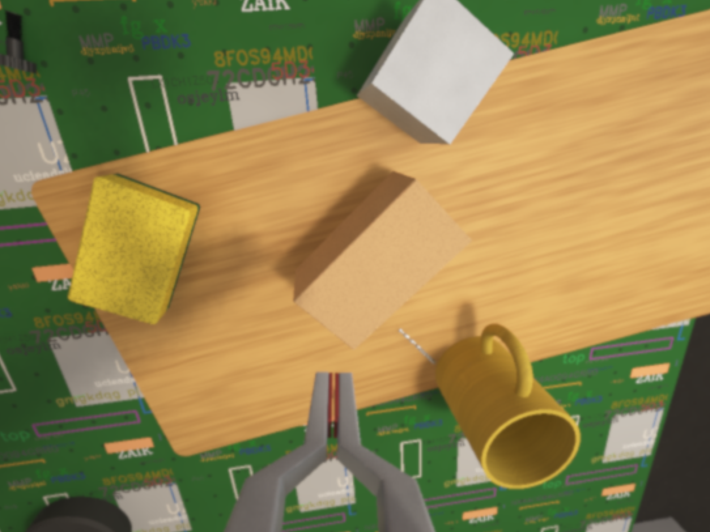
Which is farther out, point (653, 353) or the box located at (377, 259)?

point (653, 353)

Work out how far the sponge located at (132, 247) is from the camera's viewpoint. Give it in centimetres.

~22.4 centimetres

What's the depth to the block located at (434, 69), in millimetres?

~184 millimetres

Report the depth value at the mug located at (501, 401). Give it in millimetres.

~251 millimetres

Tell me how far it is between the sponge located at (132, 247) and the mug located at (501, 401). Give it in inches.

~11.0 inches

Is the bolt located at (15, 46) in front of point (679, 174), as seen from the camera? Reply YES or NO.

YES

